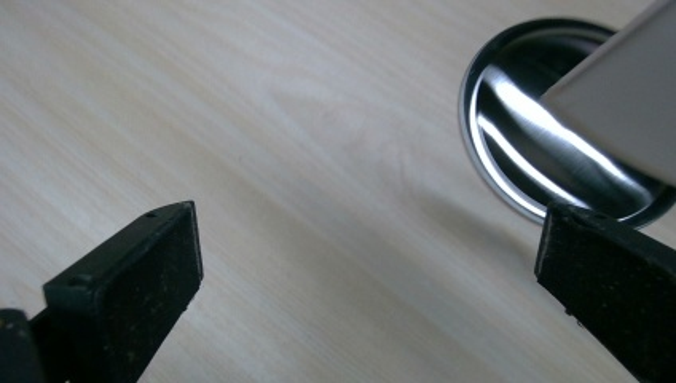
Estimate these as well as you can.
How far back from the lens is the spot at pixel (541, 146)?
The spot at pixel (541, 146) lies at roughly 211 millimetres from the camera.
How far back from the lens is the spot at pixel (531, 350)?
The spot at pixel (531, 350) lies at roughly 192 millimetres from the camera.
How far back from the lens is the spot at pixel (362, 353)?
The spot at pixel (362, 353) lies at roughly 192 millimetres from the camera.
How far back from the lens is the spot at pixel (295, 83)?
The spot at pixel (295, 83) lies at roughly 226 millimetres from the camera.
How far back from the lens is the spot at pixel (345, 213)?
The spot at pixel (345, 213) lies at roughly 208 millimetres from the camera.
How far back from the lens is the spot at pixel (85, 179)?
The spot at pixel (85, 179) lies at roughly 210 millimetres from the camera.
